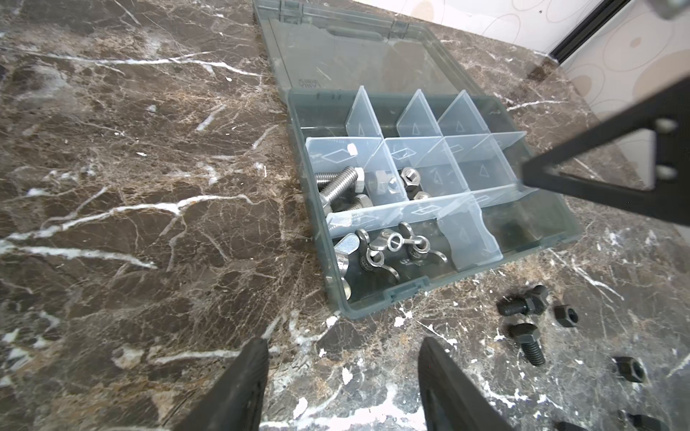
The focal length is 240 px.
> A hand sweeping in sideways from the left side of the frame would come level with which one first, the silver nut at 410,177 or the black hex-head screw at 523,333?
The silver nut.
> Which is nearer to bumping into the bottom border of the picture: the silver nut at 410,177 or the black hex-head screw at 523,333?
The black hex-head screw.
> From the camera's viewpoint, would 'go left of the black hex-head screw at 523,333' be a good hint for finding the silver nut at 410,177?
Yes.
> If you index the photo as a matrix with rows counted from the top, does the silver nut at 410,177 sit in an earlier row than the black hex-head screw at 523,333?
Yes.
